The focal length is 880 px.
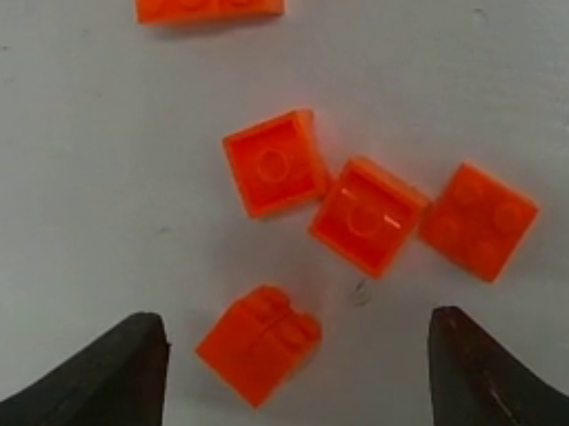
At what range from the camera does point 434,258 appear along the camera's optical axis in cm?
16.0

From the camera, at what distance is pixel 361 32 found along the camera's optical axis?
15.9 centimetres

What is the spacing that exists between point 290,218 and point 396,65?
0.116ft

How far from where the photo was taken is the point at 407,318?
0.16m

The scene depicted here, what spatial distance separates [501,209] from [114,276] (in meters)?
0.08

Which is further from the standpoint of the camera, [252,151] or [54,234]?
[54,234]

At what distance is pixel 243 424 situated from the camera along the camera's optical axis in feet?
0.59

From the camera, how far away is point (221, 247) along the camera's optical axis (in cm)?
17.4

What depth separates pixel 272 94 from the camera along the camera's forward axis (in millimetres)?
166

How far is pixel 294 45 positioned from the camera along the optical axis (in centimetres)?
16.3

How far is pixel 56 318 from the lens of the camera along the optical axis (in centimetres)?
19.0

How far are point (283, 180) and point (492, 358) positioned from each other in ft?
0.19

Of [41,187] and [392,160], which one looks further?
[41,187]

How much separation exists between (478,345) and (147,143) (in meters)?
0.08

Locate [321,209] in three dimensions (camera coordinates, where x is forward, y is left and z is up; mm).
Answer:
(157, -7, 1)

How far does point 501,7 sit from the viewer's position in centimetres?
15.0

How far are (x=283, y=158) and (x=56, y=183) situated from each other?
0.179 feet

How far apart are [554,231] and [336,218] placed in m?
0.04

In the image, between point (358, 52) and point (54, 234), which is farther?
point (54, 234)

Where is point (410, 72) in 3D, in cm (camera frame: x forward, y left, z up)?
(15.7, -2.3, 2.5)

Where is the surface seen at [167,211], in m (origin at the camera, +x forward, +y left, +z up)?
(0.177, 0.023, 0.000)
